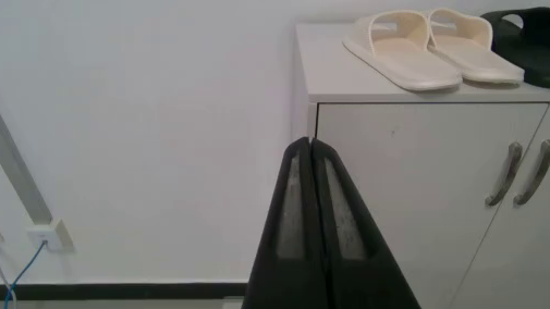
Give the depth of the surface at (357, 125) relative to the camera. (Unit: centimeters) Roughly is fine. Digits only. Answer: 31
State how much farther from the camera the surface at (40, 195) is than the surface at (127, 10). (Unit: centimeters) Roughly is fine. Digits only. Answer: 16
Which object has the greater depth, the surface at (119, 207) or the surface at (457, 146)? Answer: surface at (119, 207)
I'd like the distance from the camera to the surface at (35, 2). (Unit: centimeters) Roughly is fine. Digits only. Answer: 49
